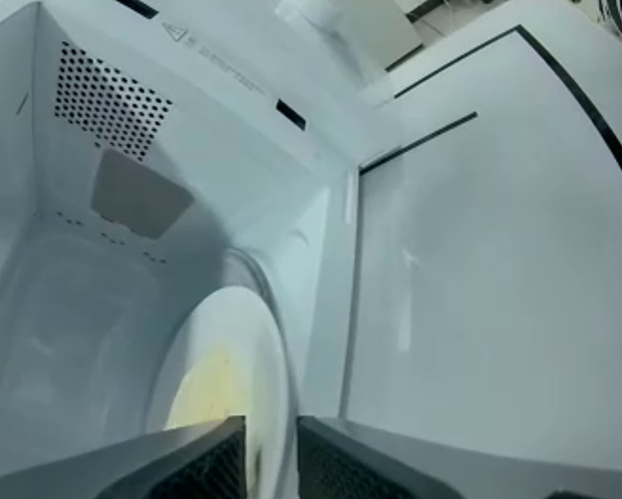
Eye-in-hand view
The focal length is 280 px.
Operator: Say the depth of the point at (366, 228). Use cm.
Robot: About 20 cm
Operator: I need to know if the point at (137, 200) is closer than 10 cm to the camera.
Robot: Nope
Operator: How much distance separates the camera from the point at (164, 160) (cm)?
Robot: About 16 cm
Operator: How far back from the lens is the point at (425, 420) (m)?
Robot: About 0.11 m
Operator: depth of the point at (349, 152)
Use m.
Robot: About 0.19 m
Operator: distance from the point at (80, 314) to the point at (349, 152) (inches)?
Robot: About 12 in
